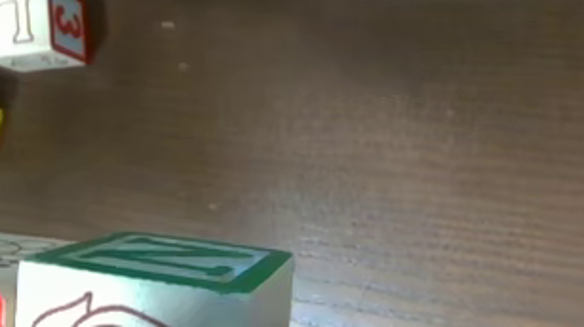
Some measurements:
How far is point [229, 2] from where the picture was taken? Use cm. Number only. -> 24.7
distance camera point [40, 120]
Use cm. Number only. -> 25.9
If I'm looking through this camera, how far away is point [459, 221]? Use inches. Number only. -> 9.0
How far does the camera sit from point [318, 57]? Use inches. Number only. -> 9.5
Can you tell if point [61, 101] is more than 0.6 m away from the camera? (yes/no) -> no
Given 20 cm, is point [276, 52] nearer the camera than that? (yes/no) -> no
